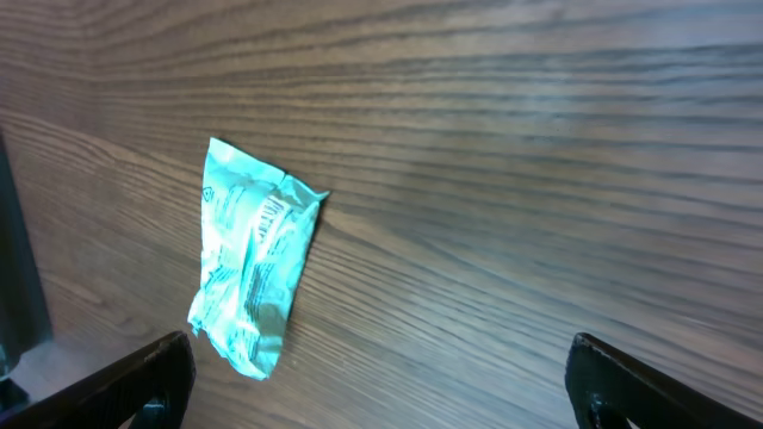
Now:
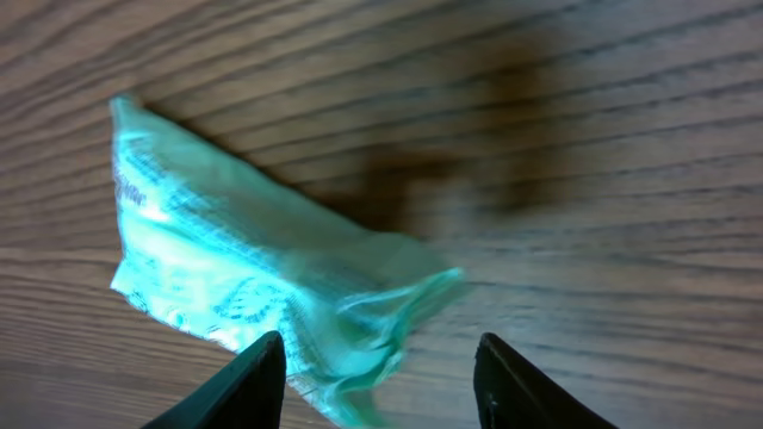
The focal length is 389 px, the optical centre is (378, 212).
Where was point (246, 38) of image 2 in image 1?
[508, 90]
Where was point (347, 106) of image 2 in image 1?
[569, 163]
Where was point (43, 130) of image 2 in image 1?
[302, 100]
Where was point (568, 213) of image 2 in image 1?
[720, 296]
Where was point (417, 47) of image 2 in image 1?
[648, 140]
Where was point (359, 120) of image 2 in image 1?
[574, 176]
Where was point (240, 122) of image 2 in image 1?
[473, 146]
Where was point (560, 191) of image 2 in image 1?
[721, 278]
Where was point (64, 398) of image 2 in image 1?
hidden
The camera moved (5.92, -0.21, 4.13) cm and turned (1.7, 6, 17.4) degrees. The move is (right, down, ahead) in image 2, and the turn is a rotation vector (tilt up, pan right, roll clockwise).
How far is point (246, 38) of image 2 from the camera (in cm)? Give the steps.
Match in image 1: (508, 90)
Lens distortion: small
Corrected for the turn = (508, 90) rotated by (-1.7, -6, -17.4) degrees = (425, 79)
Shift in x = 425 - 246 = 179 px
Pixels from centre = 425 - 378 = 47 px
Depth = (focal length * move right - pixels from centre * move ahead) / shift = (389 * 5.92 - 47 * 4.13) / 179 = (2302.88 - 194.11) / 179 = 2108.77 / 179 = 11.8 cm
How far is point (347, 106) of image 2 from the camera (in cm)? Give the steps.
Match in image 1: (569, 163)
Lens distortion: small
Corrected for the turn = (569, 163) rotated by (-1.7, -6, -17.4) degrees = (500, 130)
Shift in x = 500 - 347 = 153 px
Pixels from centre = 500 - 378 = 122 px
Depth = (focal length * move right - pixels from centre * move ahead) / shift = (389 * 5.92 - 122 * 4.13) / 153 = (2302.88 - 503.86) / 153 = 1799.02 / 153 = 11.8 cm
